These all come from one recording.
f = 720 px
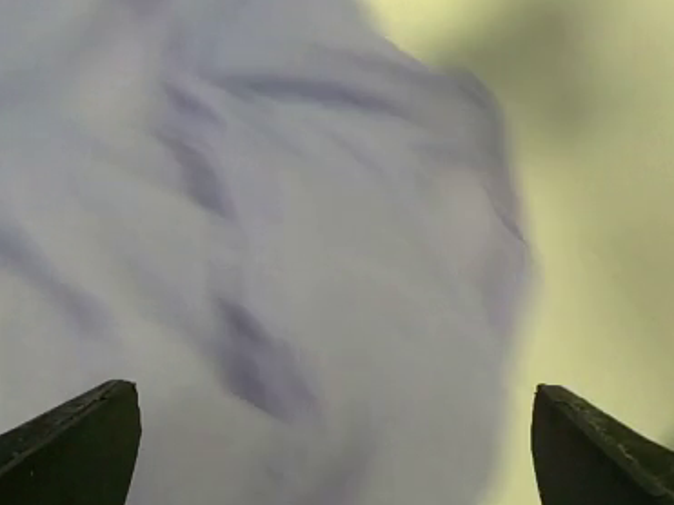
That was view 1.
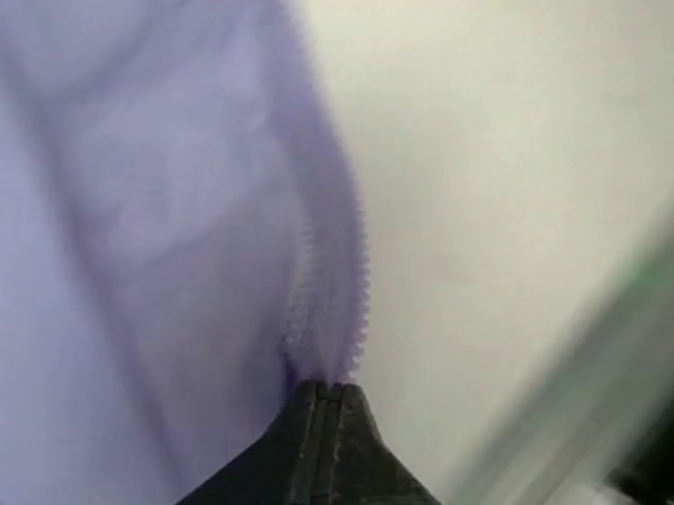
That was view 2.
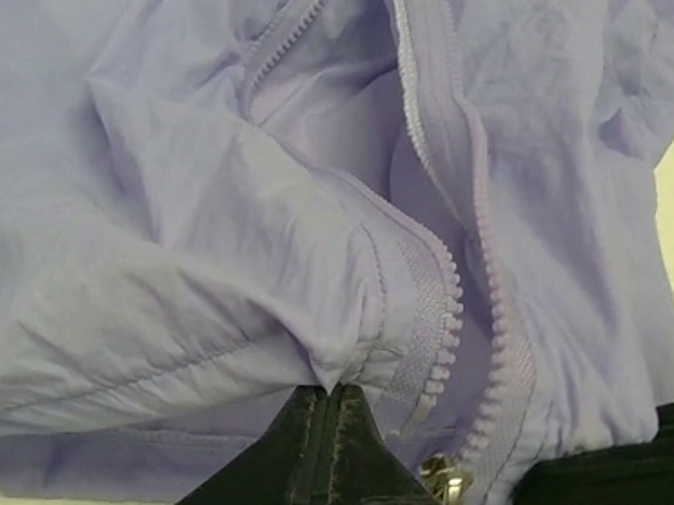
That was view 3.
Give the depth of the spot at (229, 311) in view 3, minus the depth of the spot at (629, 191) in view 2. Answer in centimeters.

-12.0cm

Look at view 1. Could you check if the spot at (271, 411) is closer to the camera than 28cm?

no

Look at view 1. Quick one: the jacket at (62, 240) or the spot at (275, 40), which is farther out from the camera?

the spot at (275, 40)

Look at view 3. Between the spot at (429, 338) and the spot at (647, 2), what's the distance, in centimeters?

about 29.2cm

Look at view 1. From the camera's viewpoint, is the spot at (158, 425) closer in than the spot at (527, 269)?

yes

